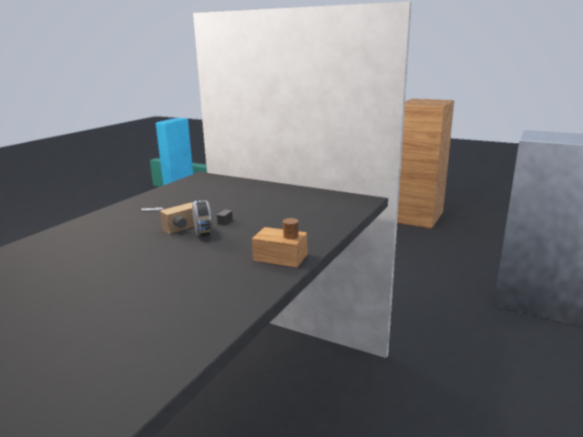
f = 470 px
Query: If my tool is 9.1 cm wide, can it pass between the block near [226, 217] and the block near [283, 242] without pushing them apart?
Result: Yes
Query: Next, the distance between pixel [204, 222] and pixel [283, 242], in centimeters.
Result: 22.9
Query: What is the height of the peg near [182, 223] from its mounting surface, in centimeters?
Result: 2.4
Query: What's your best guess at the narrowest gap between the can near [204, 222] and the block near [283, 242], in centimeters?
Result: 13.9
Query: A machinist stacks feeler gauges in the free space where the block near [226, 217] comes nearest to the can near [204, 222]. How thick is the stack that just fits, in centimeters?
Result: 3.2
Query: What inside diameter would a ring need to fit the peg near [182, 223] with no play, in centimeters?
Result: 2.6
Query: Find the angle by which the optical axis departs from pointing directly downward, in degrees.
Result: 69
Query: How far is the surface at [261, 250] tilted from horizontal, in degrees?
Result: 90
